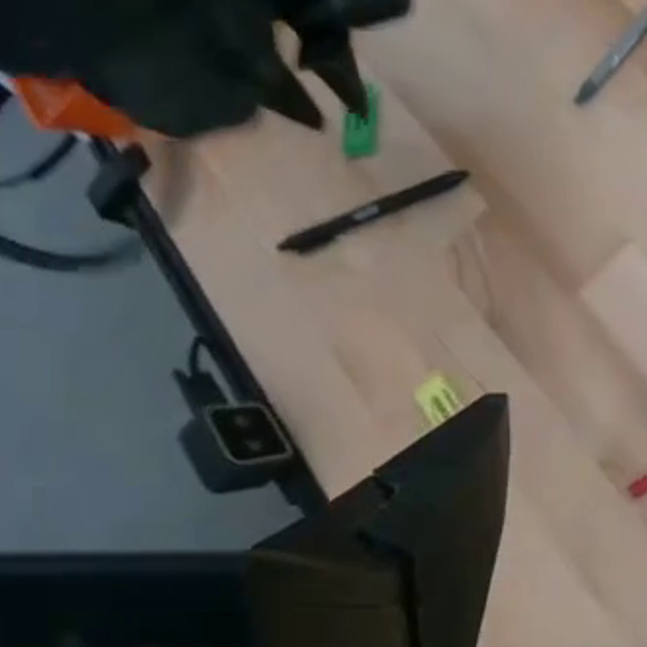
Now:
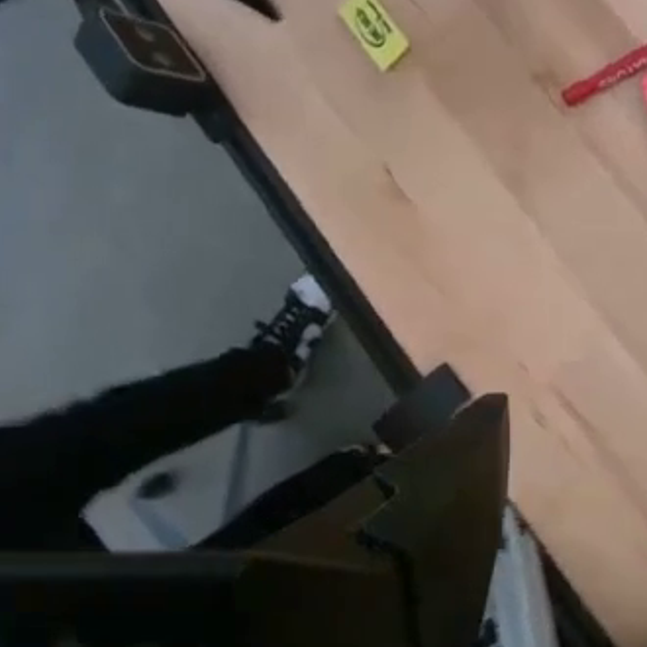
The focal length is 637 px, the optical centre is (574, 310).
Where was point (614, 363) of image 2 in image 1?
out of view
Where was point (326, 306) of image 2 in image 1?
hidden
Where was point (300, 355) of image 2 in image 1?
hidden
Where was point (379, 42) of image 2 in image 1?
hidden
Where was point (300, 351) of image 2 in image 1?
hidden
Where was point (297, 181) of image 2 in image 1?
hidden
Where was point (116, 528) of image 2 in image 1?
out of view
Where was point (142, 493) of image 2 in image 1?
out of view
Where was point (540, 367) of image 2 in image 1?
out of view
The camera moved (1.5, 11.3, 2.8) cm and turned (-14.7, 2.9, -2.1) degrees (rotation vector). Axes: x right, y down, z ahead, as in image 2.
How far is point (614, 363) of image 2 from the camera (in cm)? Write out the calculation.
Match in image 1: out of view, so can't triangulate
Estimated depth ≈ 32.3 cm
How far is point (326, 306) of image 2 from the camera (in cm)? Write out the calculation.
Match in image 1: hidden, so can't triangulate
Estimated depth ≈ 129.7 cm
